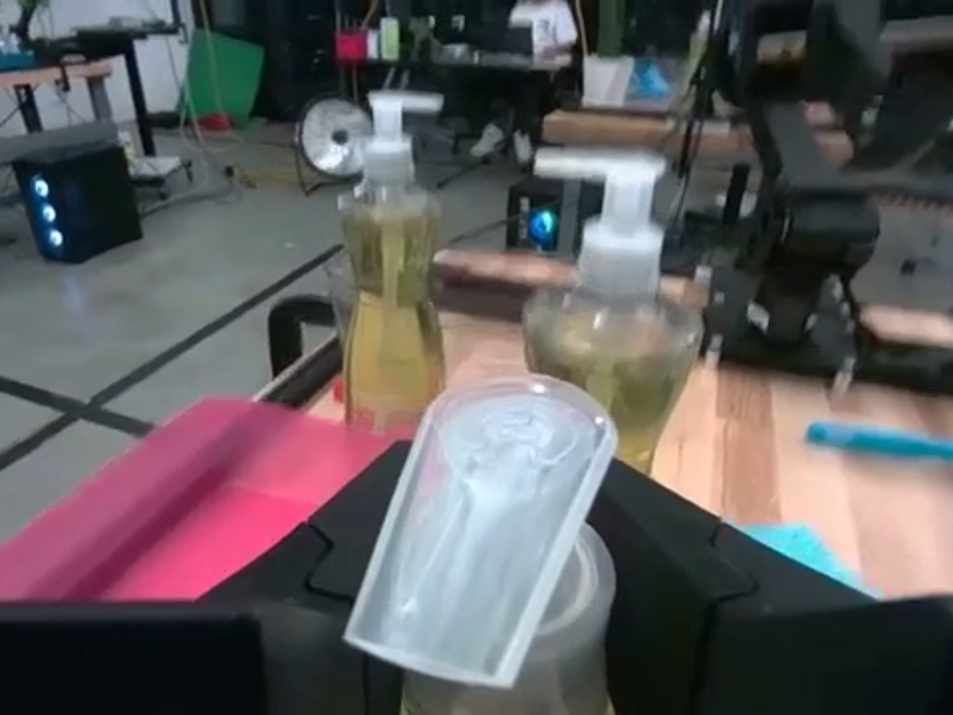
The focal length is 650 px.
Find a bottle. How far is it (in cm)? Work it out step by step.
Position in the image: (396, 364)
Opposite edges: (350, 262), (432, 261)
Size in pixels = √((432 - 350)² + (262 - 261)²) = 82 px
True size ≈ 4.8 cm
Depth = focal length · true size / size in pixels = 650 · 4.8 / 82 = 38.0 cm
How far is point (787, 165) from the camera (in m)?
0.51
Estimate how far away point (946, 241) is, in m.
3.08
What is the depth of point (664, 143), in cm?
167.8
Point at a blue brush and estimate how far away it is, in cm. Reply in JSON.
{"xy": [854, 437], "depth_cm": 46.9}
